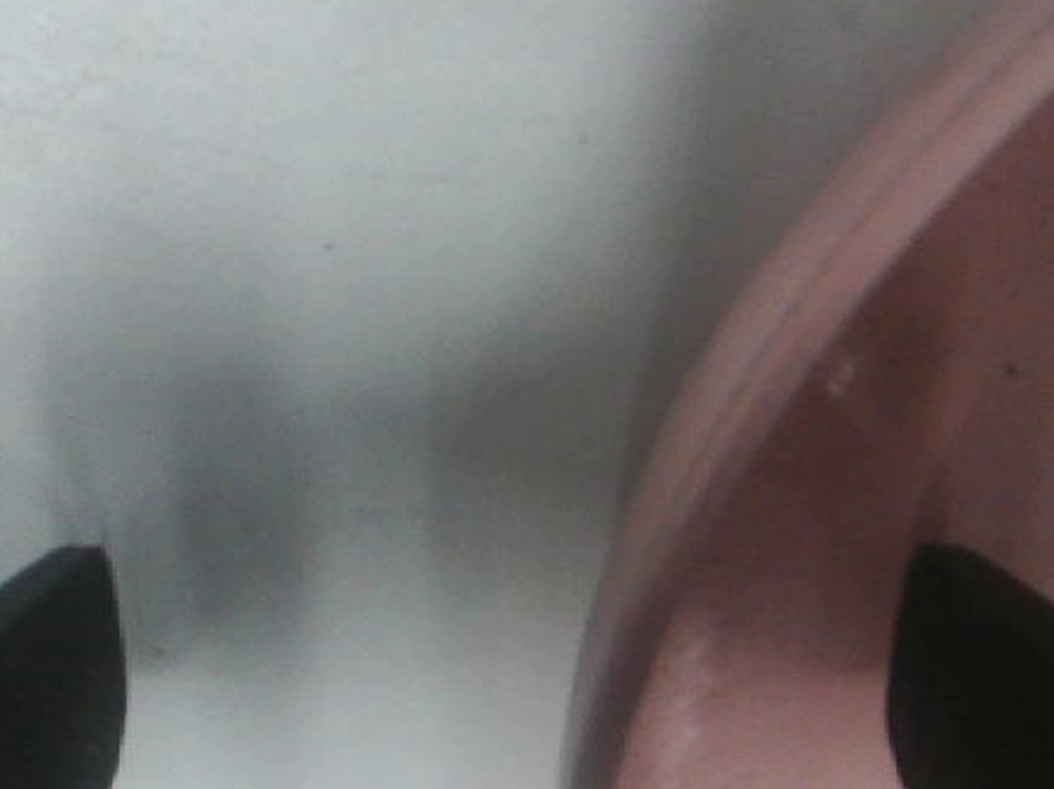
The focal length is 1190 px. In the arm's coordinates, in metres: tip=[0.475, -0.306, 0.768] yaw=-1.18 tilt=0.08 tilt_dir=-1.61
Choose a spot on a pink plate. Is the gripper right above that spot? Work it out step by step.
Pink plate: pixel (742, 371)
Where the gripper would land: (500, 611)
Error right in the picture ≈ 0.023 m
Error up in the picture ≈ 0.027 m
Picture right, in the arm's axes = (cos(yaw), sin(yaw)) = (cos(-1.18), sin(-1.18)) = (0.381, -0.925)
Picture up, in the arm's axes = (-sin(yaw), cos(yaw)) = (0.925, 0.381)
Move = error right × picture right + error up × picture up = 0.023 × (0.381, -0.925) + 0.027 × (0.925, 0.381) = (0.034, -0.011) m
Goal = tip + move = (0.475, -0.306) + (0.034, -0.011) = (0.509, -0.317) m
Distance to move = √(0.034² + (-0.011)²) = 0.036 m
Lined up (within 0.02 m)? 0.036 ≥ 0.02, so no
